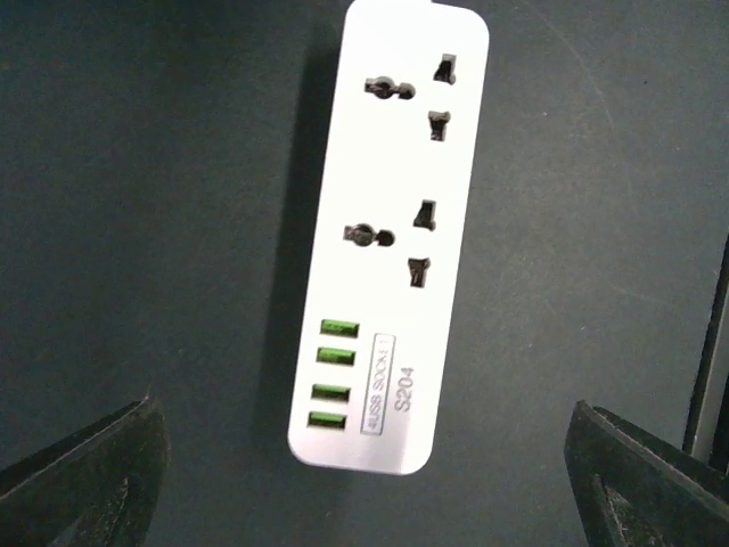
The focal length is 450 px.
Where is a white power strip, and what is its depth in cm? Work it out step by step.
Pixel: (408, 90)
Opposite edges: (317, 225), (460, 245)
Size in the image = sqrt((460 - 317)**2 + (245 - 225)**2) = 144 px
Real size ~ 4.9 cm
Depth = focal length * real size / size in the image = 450 * 4.9 / 144 = 15.3 cm
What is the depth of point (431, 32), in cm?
15.2
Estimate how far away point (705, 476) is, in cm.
6.5
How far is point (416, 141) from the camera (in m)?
0.152
